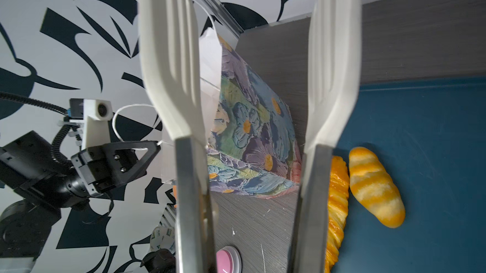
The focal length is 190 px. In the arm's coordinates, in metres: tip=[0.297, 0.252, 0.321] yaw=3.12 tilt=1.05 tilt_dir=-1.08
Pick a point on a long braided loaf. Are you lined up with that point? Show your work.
Long braided loaf: at (337, 197)
Spot straight below the gripper: (368, 247)
Gap right in the image ≈ -0.026 m
Gap up in the image ≈ 0.074 m
Image right, in the arm's axes = (cos(yaw), sin(yaw)) = (cos(3.12), sin(3.12)) = (-1.000, 0.022)
Image up, in the arm's axes = (-sin(yaw), cos(yaw)) = (-0.022, -1.000)
Move = gap right · image right + gap up · image up = -0.026 · (-1.000, 0.022) + 0.074 · (-0.022, -1.000) = (0.024, -0.075) m
New position = tip + move = (0.297, 0.252) + (0.024, -0.075) = (0.321, 0.177) m
Distance to move = √(0.024² + (-0.075)²) = 0.079 m
Lined up (within 0.02 m)? 0.079 ≥ 0.02, so no
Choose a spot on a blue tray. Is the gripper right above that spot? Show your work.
Blue tray: at (445, 162)
Spot straight below the gripper: (368, 247)
Gap right in the image ≈ 0.123 m
Gap up in the image ≈ 0.109 m
Image right, in the arm's axes = (cos(yaw), sin(yaw)) = (cos(3.12), sin(3.12)) = (-1.000, 0.022)
Image up, in the arm's axes = (-sin(yaw), cos(yaw)) = (-0.022, -1.000)
Move = gap right · image right + gap up · image up = 0.123 · (-1.000, 0.022) + 0.109 · (-0.022, -1.000) = (-0.125, -0.106) m
New position = tip + move = (0.297, 0.252) + (-0.125, -0.106) = (0.172, 0.146) m
Distance to move = √((-0.125)² + (-0.106)²) = 0.164 m
Lined up (within 0.02 m)? 0.164 ≥ 0.02, so no
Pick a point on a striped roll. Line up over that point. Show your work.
Striped roll: at (376, 189)
Spot straight below the gripper: (368, 247)
Gap right in the image ≈ 0.033 m
Gap up in the image ≈ 0.079 m
Image right, in the arm's axes = (cos(yaw), sin(yaw)) = (cos(3.12), sin(3.12)) = (-1.000, 0.022)
Image up, in the arm's axes = (-sin(yaw), cos(yaw)) = (-0.022, -1.000)
Move = gap right · image right + gap up · image up = 0.033 · (-1.000, 0.022) + 0.079 · (-0.022, -1.000) = (-0.035, -0.078) m
New position = tip + move = (0.297, 0.252) + (-0.035, -0.078) = (0.262, 0.174) m
Distance to move = √((-0.035)² + (-0.078)²) = 0.085 m
Lined up to begin with (within 0.02 m)? 0.085 ≥ 0.02, so no
